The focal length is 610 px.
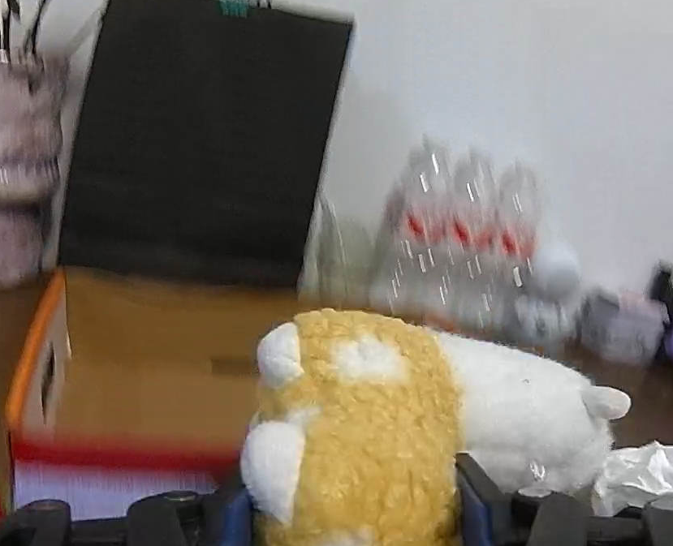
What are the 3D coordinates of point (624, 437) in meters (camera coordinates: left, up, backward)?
(-0.290, -0.162, -0.545)

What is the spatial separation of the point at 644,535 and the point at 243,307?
1.431 feet

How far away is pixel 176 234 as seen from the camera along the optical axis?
59.4 centimetres

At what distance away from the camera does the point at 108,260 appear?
583 mm

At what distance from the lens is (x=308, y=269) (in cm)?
72.7

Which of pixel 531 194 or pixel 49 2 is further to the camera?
pixel 531 194

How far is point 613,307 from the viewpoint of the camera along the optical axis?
0.784 meters

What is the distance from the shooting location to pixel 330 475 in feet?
0.389

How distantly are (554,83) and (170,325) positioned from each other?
0.577 metres

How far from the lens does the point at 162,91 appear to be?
0.558 m

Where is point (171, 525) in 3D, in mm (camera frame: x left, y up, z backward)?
(27, -40, -89)

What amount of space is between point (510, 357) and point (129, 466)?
0.182 metres

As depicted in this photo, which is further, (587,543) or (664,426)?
(664,426)

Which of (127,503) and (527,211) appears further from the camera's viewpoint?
(527,211)

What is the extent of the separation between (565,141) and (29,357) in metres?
0.705

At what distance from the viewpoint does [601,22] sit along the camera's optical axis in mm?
728

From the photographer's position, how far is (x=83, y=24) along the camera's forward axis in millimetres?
614
